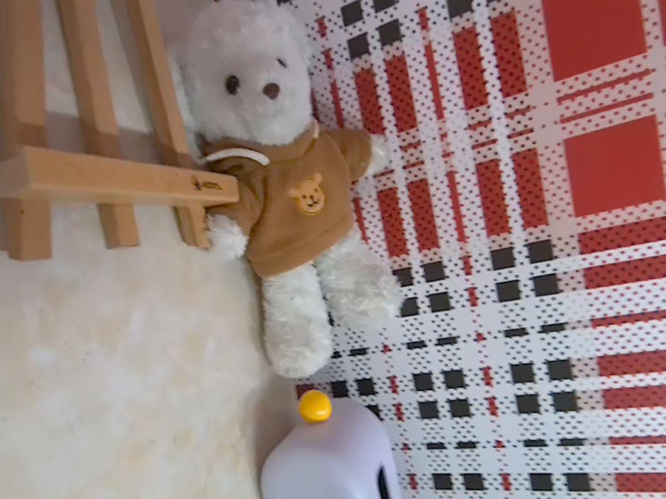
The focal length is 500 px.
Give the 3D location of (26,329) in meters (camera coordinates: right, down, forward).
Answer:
(-0.179, 0.044, 0.281)

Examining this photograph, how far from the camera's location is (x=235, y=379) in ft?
1.476

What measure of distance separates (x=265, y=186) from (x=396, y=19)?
0.217 m

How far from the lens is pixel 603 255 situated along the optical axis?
47.1 centimetres

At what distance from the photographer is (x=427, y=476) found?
21.78 inches

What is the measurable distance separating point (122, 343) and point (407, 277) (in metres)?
0.307

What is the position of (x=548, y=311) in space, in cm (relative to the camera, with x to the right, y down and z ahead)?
(20.6, 5.8, 49.3)

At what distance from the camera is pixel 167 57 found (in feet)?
1.408

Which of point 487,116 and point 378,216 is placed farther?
point 378,216

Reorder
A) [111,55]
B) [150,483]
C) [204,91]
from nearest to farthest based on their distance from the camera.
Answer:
[150,483] → [111,55] → [204,91]

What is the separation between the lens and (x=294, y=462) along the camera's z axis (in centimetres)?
42.8

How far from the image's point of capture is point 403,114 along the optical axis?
21.03 inches

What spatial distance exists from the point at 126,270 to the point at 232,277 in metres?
0.130

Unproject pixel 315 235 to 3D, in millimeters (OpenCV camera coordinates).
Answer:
(-18, -10, 481)

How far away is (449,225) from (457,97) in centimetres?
11.5

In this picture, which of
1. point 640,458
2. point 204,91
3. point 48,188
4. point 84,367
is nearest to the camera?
point 48,188

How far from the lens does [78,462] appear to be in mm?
292

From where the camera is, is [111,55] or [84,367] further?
[111,55]

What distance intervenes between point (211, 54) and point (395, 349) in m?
0.331

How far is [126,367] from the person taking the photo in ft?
1.117

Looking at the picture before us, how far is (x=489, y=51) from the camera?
0.499 m

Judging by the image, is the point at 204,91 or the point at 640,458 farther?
the point at 640,458

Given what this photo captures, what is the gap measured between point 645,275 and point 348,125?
0.312 meters
